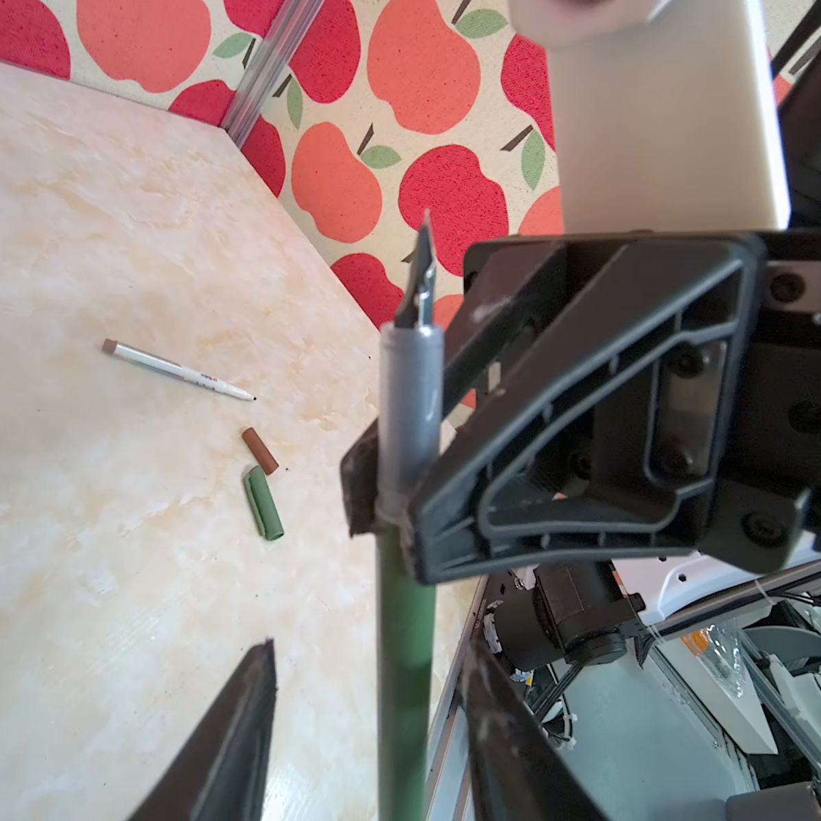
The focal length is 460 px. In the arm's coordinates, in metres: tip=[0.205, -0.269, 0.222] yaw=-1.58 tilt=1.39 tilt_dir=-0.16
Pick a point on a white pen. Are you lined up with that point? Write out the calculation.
White pen: at (157, 363)
Going straight down, the gripper lands at: (364, 667)
Offset right in the picture ~ -0.056 m
Offset up in the picture ~ 0.267 m
Picture right, in the arm's axes = (cos(yaw), sin(yaw)) = (cos(-1.58), sin(-1.58)) = (-0.009, -1.000)
Picture up, in the arm's axes = (-sin(yaw), cos(yaw)) = (1.000, -0.009)
Move = offset right * picture right + offset up * picture up = -0.056 * (-0.009, -1.000) + 0.267 * (1.000, -0.009) = (0.268, 0.054) m
Goal = tip + move = (0.205, -0.269) + (0.268, 0.054) = (0.473, -0.215) m
Length of the move = sqrt(0.268**2 + 0.054**2) = 0.273 m
Lined up (within 0.02 m)? 0.273 >= 0.02, so no
